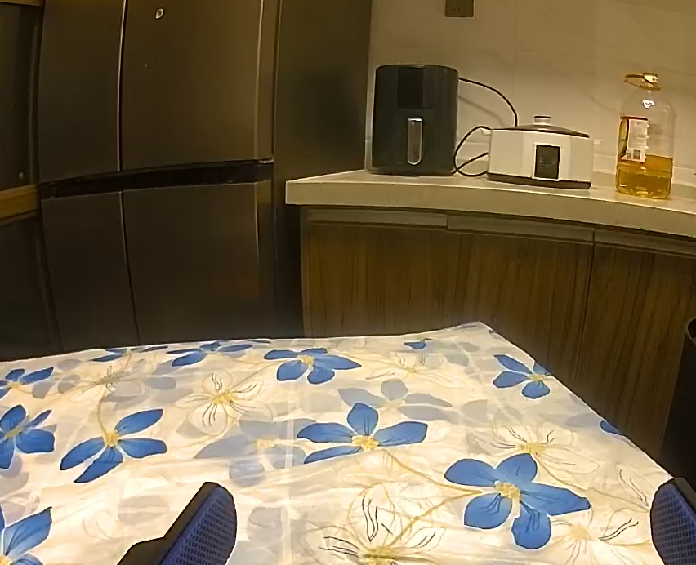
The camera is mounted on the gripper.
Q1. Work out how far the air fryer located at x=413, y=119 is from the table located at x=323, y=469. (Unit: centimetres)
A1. 105.1 cm

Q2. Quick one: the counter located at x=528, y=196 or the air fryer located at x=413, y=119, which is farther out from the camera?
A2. The air fryer

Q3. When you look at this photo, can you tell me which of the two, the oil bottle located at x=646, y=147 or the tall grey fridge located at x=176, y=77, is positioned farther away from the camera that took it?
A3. The oil bottle

